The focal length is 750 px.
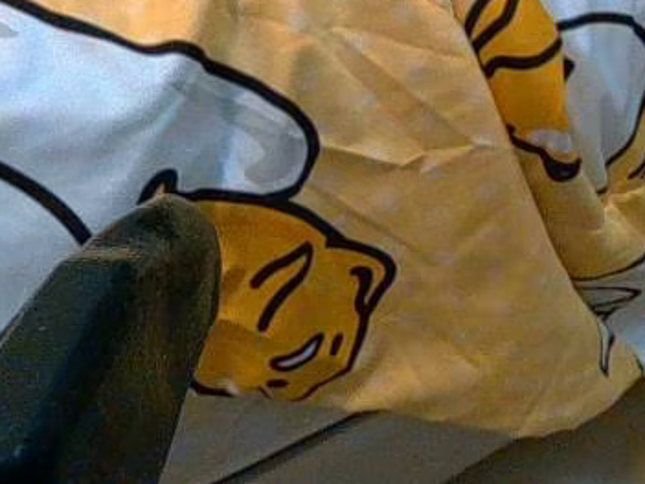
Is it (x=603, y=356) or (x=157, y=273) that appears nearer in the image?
(x=157, y=273)

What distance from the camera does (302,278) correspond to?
368 millimetres

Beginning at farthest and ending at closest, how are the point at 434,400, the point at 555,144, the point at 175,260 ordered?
the point at 434,400
the point at 555,144
the point at 175,260

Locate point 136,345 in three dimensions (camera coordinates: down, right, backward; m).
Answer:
(0.010, -0.018, -0.076)

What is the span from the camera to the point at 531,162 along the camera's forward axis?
373mm

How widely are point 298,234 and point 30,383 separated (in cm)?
29.2

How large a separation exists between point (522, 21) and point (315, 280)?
0.524ft

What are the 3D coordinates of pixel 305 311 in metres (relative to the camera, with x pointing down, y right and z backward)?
(0.035, -0.008, -0.379)

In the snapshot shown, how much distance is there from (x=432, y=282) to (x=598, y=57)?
0.526 ft

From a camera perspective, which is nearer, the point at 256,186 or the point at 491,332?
the point at 256,186

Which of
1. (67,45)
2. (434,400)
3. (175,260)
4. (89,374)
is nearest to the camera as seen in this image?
(89,374)

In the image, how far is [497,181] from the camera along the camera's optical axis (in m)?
0.36

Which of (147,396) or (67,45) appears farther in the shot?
(67,45)

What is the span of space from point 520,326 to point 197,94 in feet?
0.73

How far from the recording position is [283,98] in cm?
33.0

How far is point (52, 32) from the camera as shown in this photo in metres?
0.31

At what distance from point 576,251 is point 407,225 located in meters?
0.13

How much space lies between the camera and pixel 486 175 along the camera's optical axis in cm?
36.1

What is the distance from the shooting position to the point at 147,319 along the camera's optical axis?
0.08m

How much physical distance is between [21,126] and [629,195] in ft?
1.19

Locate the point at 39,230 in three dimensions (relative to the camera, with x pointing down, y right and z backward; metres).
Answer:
(-0.005, -0.109, -0.299)

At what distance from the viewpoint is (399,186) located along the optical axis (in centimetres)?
35.8

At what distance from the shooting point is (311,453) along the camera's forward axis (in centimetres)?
55.0
